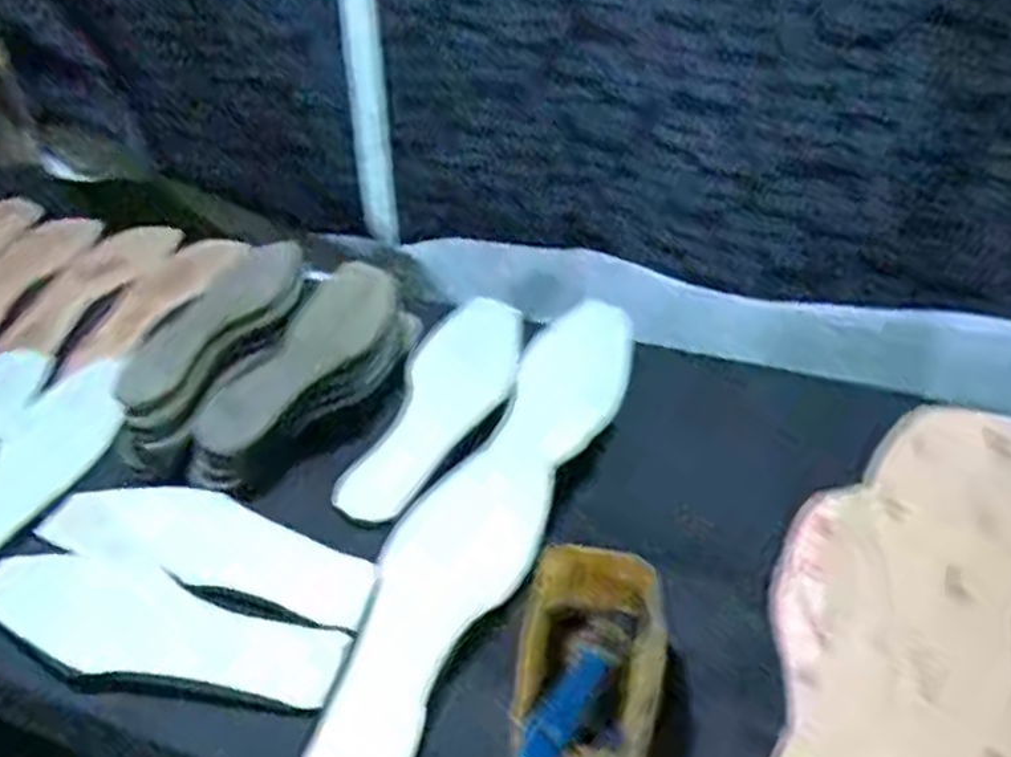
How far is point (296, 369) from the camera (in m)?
0.742
